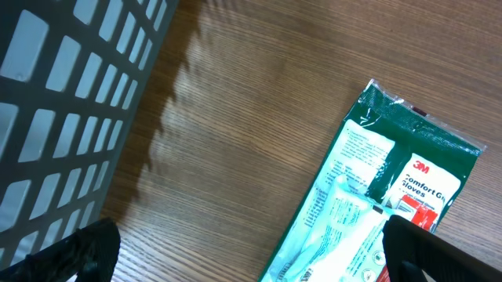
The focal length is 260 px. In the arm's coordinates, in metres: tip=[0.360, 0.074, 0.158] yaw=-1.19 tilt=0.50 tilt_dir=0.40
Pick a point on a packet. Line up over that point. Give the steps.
Packet: at (403, 157)
Where the gripper would land: (251, 180)
Gap right in the picture ~ 0.152 m
Gap up in the picture ~ 0.027 m
Picture right, in the arm's axes = (cos(yaw), sin(yaw)) = (cos(-1.19), sin(-1.19)) = (0.372, -0.928)
Picture up, in the arm's axes = (-sin(yaw), cos(yaw)) = (0.928, 0.372)
Move = gap right * picture right + gap up * picture up = 0.152 * (0.372, -0.928) + 0.027 * (0.928, 0.372) = (0.082, -0.131) m
New position = tip + move = (0.360, 0.074) + (0.082, -0.131) = (0.442, -0.057) m
Length of the move = sqrt(0.082**2 + (-0.131)**2) = 0.155 m
Lined up before the move (within 0.02 m)? 0.155 >= 0.02, so no
